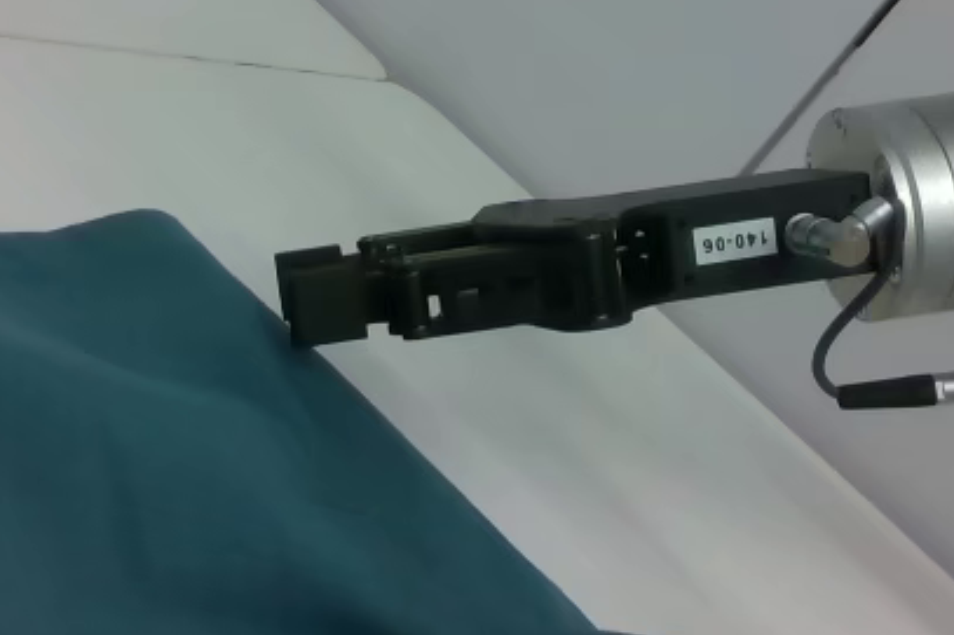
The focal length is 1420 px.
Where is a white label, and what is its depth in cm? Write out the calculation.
Location: (746, 237)
Edge pixels: (694, 248), (775, 235)
Span in pixels = sqrt((775 - 694)^2 + (248 - 235)^2) = 82 px
Real span: about 2.3 cm
Depth = focal length * real span / span in pixels = 1420 * 2.3 / 82 = 39.8 cm
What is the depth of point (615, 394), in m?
0.626
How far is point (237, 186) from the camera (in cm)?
55.7
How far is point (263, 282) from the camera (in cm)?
49.8
